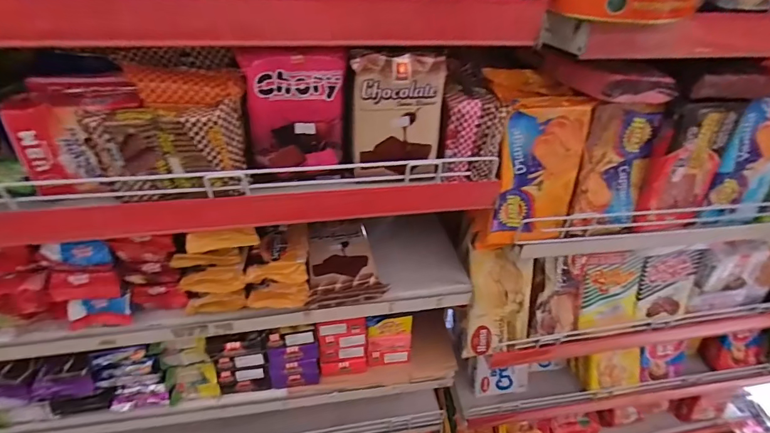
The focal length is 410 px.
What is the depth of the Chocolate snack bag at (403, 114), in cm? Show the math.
Endpoints: (401, 53), (401, 175)
Physical size ~ 13.6 cm
Apparent size = 175 - 53 = 122 px
Depth = focal length * physical size / apparent size = 410 * 13.6 / 122 = 45.7 cm
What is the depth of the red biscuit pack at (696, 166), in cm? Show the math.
Endpoints: (709, 101), (652, 231)
Physical size ~ 19.4 cm
Apparent size = sqrt((709 - 652)**2 + (231 - 101)**2) = 142 px
Depth = focal length * physical size / apparent size = 410 * 19.4 / 142 = 56.0 cm
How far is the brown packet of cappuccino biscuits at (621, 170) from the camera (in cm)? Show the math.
Endpoints: (631, 103), (598, 234)
Physical size ~ 18.4 cm
Apparent size = sqrt((631 - 598)**2 + (234 - 103)**2) = 135 px
Depth = focal length * physical size / apparent size = 410 * 18.4 / 135 = 55.9 cm
